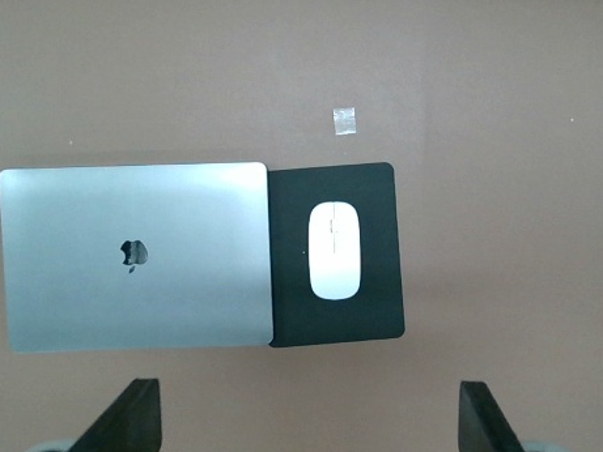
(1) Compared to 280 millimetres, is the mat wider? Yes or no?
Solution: no
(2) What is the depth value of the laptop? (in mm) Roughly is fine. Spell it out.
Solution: five hundred seventy-two millimetres
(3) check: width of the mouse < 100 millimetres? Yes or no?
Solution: yes
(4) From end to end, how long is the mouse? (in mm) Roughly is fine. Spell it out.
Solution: one hundred fourteen millimetres
